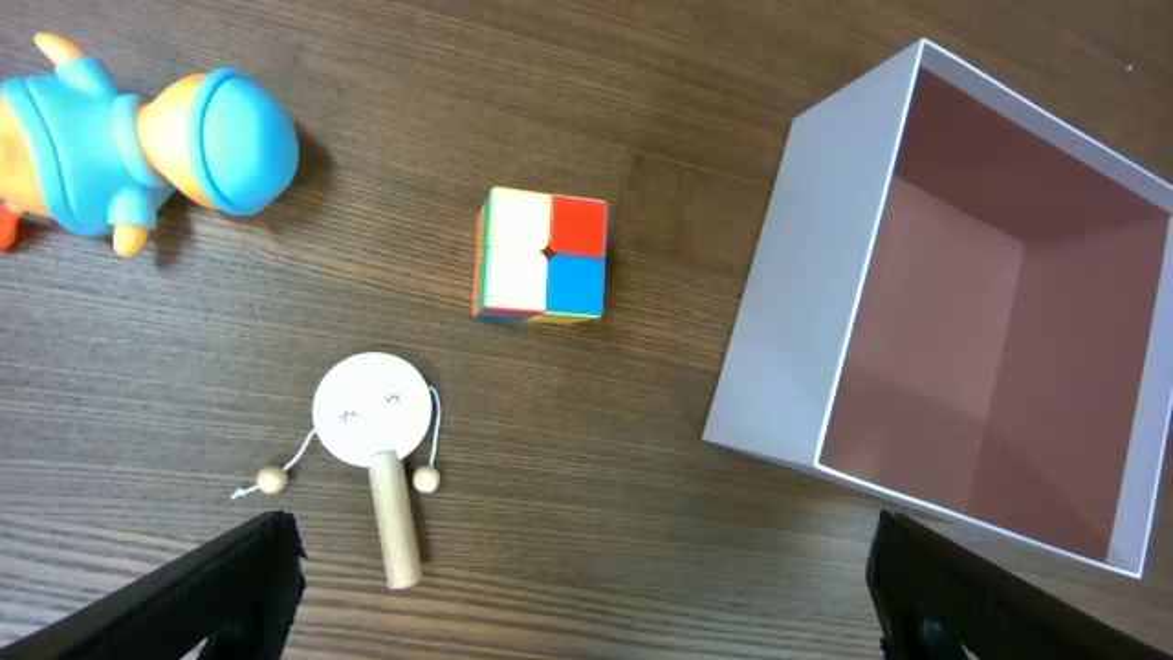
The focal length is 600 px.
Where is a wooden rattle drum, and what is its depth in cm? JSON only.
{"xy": [372, 400], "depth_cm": 26.1}
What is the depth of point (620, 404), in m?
0.304
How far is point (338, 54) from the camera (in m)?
0.274
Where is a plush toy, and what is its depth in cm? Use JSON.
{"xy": [103, 149], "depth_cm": 21.4}
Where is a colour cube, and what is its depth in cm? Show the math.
Pixel: (539, 230)
Edges: (477, 253), (603, 260)
Span in pixels = √((603 − 477)² + (260 − 253)²) = 126 px
Actual span ≈ 5.2 cm
Depth = focal length × actual span ÷ span in pixels = 600 × 5.2 ÷ 126 = 24.8 cm
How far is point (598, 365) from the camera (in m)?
0.302
